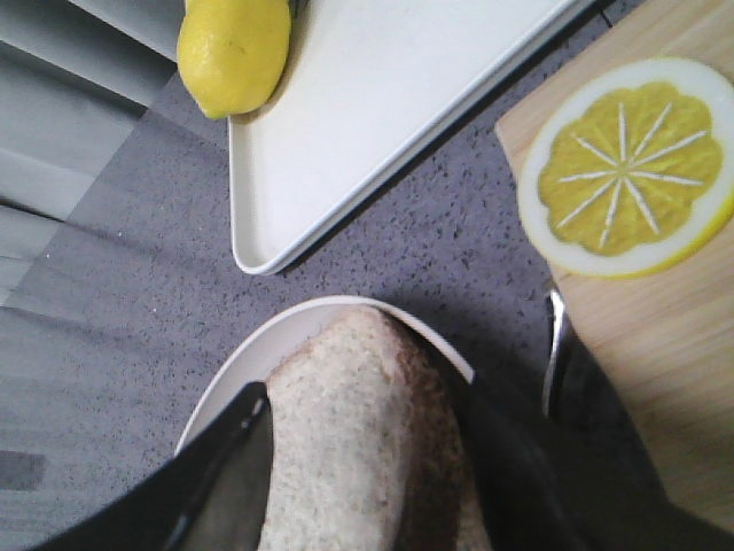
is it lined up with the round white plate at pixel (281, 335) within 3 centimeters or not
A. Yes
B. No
B.
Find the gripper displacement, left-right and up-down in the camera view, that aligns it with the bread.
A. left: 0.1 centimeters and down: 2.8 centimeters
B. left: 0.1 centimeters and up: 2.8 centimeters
A.
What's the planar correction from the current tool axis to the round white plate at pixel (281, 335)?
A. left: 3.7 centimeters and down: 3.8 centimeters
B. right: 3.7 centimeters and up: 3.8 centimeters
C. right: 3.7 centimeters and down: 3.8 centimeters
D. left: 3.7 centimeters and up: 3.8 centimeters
A.
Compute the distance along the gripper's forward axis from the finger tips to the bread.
1.5 centimeters
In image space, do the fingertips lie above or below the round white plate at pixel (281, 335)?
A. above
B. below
B.
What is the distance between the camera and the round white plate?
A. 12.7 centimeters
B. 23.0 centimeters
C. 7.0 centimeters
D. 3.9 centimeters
B.
